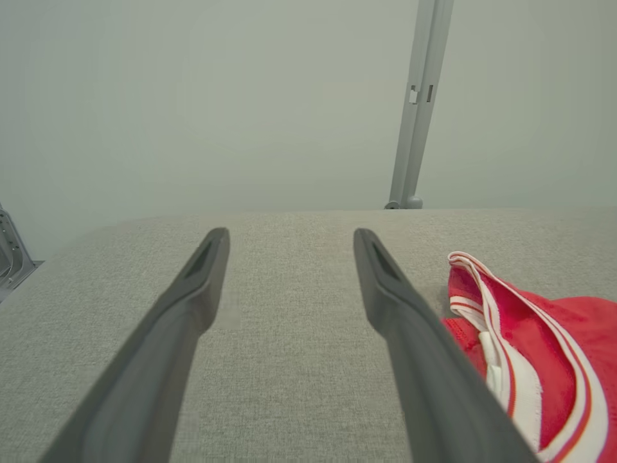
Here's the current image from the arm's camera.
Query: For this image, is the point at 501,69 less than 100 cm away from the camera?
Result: Yes.
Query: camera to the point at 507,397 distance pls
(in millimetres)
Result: Maybe 181 mm.
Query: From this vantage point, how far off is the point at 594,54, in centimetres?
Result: 66.1 cm.
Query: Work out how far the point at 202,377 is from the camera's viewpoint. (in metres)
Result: About 0.228 m from the camera.
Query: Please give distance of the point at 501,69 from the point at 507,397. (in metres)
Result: 0.713 m
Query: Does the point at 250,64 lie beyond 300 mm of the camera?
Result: Yes.
